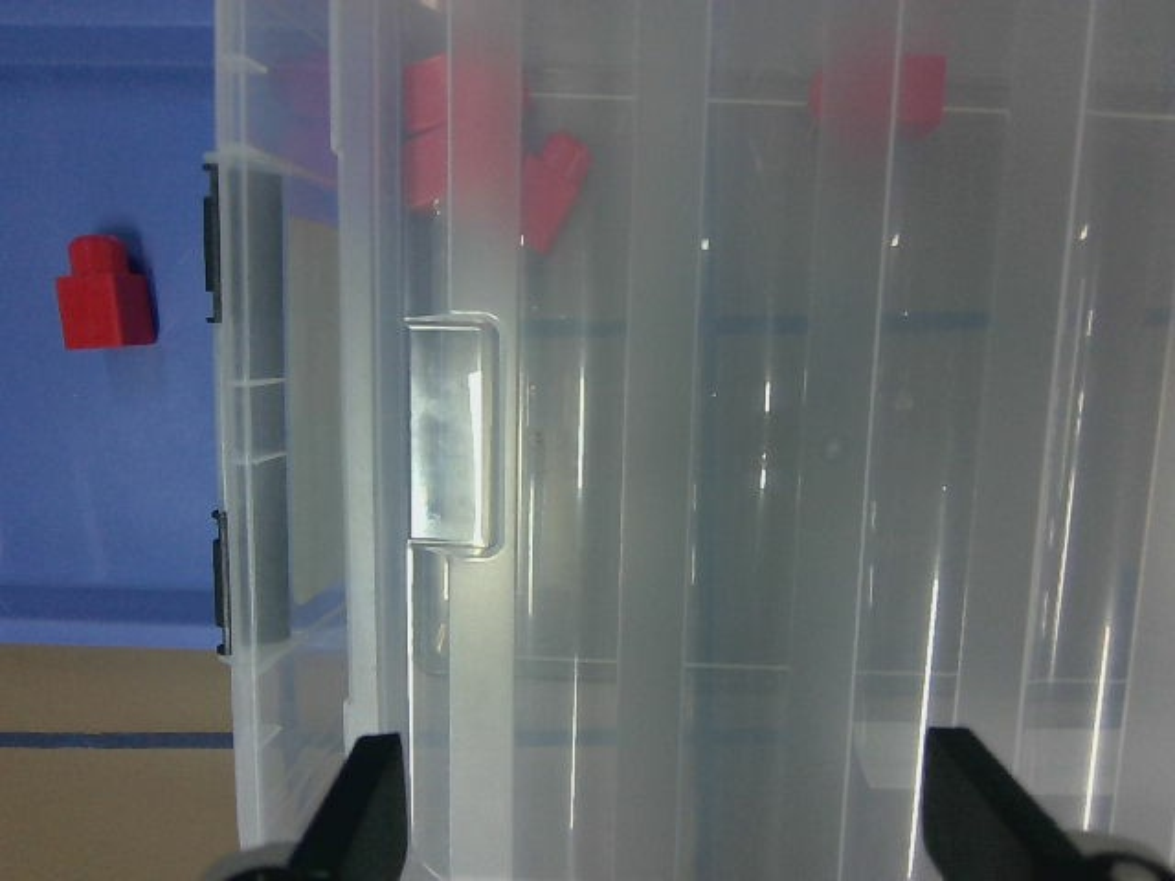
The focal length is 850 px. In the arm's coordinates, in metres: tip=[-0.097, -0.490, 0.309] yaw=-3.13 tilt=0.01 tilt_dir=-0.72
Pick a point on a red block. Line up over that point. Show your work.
Red block: pixel (103, 301)
Going straight down, the gripper lands at: (624, 487)
Gap right in the image ≈ -0.263 m
Gap up in the image ≈ 0.105 m
Image right, in the arm's axes = (cos(yaw), sin(yaw)) = (cos(-3.13), sin(-3.13)) = (-1.000, -0.012)
Image up, in the arm's axes = (-sin(yaw), cos(yaw)) = (0.012, -1.000)
Move = gap right · image right + gap up · image up = -0.263 · (-1.000, -0.012) + 0.105 · (0.012, -1.000) = (0.264, -0.102) m
New position = tip + move = (-0.097, -0.490) + (0.264, -0.102) = (0.167, -0.592) m
Distance to move = √(0.264² + (-0.102)²) = 0.283 m
Lined up before the move (within 0.02 m)? 0.283 ≥ 0.02, so no
